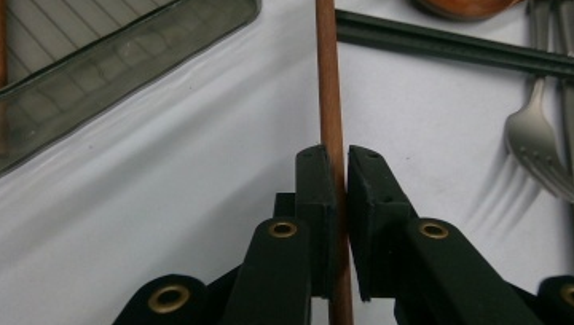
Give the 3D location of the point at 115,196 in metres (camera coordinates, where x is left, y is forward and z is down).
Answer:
(0.063, 0.131, 0.013)

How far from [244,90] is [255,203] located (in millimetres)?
52

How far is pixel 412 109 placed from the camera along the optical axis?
0.15 meters

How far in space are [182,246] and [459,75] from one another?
0.483ft

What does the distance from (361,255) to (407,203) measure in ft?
0.06

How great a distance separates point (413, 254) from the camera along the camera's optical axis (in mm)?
65

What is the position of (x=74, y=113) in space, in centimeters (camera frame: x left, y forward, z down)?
(7.9, 13.3, -1.8)

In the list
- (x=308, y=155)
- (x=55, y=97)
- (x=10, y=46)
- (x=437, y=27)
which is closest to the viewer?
(x=308, y=155)

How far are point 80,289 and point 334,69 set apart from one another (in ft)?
0.36

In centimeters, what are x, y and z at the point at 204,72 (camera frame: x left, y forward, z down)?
(3.7, 15.6, -4.0)

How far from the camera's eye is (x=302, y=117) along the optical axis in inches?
5.88

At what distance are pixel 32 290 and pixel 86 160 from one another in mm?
47

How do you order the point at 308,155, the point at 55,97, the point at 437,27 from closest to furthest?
the point at 308,155 < the point at 55,97 < the point at 437,27

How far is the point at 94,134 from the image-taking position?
0.463ft

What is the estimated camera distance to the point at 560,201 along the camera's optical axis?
139 millimetres

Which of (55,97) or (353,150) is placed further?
(55,97)

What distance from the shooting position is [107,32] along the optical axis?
161 millimetres

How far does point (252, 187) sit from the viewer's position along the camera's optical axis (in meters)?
0.14

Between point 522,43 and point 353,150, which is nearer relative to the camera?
point 353,150

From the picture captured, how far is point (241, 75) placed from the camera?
0.514 ft

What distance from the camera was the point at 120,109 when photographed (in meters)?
0.15

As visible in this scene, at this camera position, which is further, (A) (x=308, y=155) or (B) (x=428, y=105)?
(B) (x=428, y=105)

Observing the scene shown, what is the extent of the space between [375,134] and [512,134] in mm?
63
